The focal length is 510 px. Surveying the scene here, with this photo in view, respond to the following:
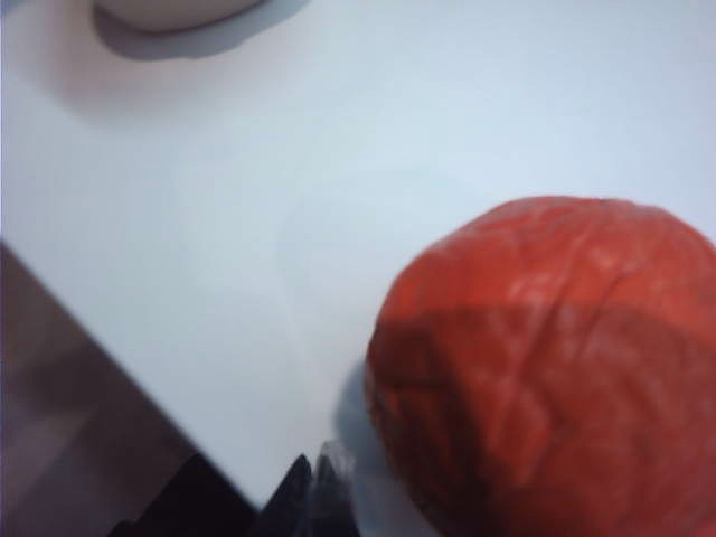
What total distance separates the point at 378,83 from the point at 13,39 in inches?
7.09

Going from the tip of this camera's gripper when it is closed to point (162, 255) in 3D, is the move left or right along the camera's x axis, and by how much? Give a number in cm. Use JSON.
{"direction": "left", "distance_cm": 6.2}

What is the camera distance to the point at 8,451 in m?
1.051

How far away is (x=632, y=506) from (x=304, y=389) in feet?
0.325

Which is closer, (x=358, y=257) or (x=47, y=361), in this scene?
(x=358, y=257)

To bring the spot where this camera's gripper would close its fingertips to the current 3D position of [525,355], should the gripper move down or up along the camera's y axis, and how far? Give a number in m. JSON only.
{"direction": "up", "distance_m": 0.024}

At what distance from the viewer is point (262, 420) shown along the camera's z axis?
15.3cm

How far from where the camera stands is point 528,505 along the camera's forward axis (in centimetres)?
7.3

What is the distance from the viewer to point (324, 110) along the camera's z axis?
0.185 metres

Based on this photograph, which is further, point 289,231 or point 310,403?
point 289,231

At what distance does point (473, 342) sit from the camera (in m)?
0.081

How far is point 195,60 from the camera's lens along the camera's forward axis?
8.11 inches

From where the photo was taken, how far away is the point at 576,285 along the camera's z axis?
0.079m

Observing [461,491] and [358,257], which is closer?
[461,491]

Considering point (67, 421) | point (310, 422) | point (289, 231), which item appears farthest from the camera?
point (67, 421)

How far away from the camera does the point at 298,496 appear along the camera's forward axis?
0.265 feet

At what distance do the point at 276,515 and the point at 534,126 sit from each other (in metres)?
0.139

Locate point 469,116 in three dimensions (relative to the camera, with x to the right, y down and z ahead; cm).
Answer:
(3.5, -5.0, 17.1)

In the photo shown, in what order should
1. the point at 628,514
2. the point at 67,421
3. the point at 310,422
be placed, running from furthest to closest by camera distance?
the point at 67,421, the point at 310,422, the point at 628,514

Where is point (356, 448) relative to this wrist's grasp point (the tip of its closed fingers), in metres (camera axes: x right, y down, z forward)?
(0.007, 0.014, 0.048)

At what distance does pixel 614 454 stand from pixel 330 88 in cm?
15.6

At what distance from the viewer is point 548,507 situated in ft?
0.236

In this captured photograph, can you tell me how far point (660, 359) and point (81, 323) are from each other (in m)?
0.175

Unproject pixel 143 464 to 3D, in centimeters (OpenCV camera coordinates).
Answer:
(-42.0, 37.7, 97.4)

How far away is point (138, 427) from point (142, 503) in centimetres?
13.9

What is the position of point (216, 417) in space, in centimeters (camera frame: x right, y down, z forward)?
(-4.5, 4.6, 15.6)

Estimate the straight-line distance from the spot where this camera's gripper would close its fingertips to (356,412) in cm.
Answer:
5.2
